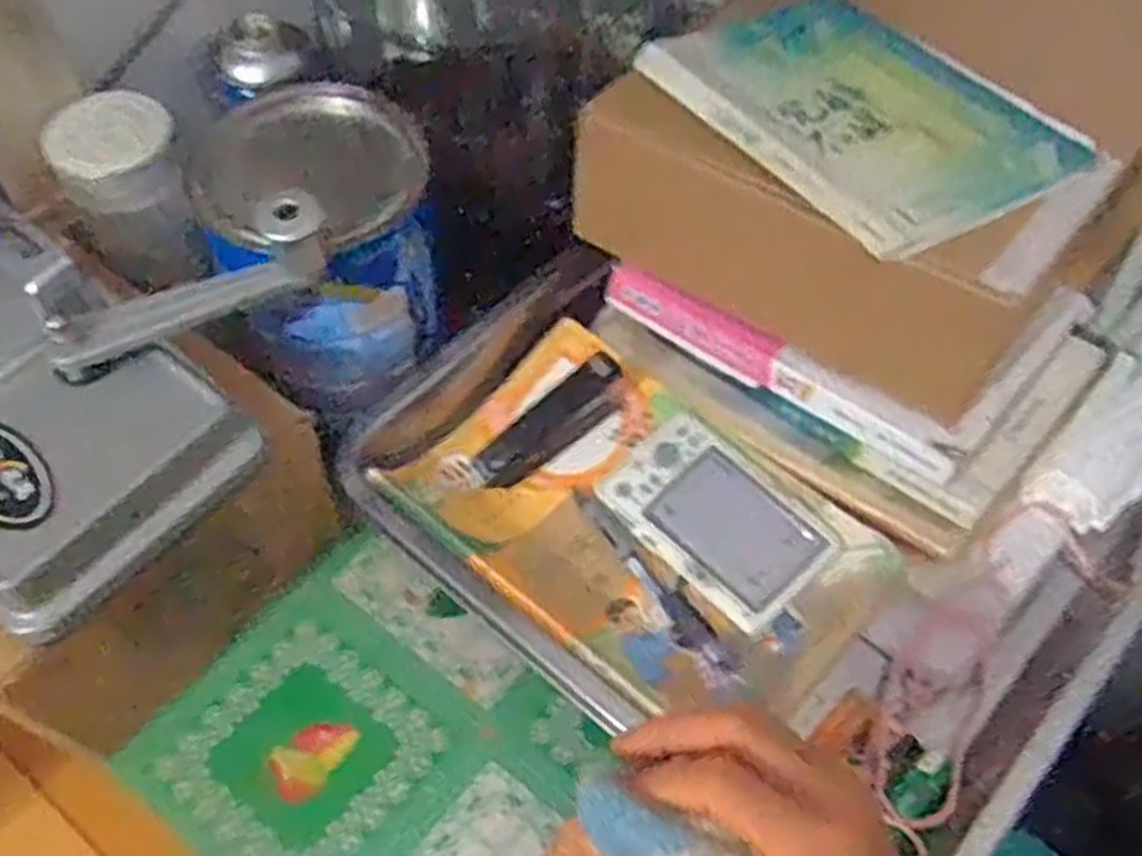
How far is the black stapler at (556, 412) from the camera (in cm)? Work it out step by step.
Edges: (480, 484), (622, 368)
Actual size ≈ 11.0 cm
Apparent size = √((622 − 480)² + (484 − 368)²) = 183 px
Focal length ≈ 920 px
Distance = focal length × actual size / apparent size = 920 × 11.0 / 183 = 55.3 cm
